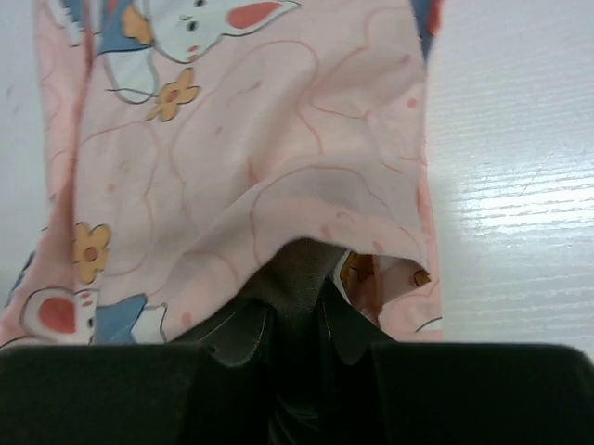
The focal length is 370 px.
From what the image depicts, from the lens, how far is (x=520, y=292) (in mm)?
181

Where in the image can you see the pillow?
[297, 269]

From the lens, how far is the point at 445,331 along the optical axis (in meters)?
0.192

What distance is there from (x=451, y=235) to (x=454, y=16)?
11.5 centimetres

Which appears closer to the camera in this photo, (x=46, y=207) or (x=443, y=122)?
(x=443, y=122)

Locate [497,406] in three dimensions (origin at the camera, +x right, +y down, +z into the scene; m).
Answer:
(0.017, 0.015, 0.031)

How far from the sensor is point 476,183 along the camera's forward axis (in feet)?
0.612

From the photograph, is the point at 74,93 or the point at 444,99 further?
the point at 74,93

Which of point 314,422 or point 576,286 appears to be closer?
point 314,422

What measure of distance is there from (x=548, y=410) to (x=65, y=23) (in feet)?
1.128

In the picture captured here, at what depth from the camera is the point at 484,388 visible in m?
0.032

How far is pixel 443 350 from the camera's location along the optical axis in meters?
0.034

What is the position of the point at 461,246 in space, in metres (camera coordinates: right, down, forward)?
(0.083, 0.011, 0.189)

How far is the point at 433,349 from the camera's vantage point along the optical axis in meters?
0.034

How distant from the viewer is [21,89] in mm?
290

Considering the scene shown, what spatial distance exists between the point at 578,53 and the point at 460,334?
0.148 m

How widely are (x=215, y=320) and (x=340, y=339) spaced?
0.114 feet

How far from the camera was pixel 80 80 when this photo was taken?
26.5 centimetres
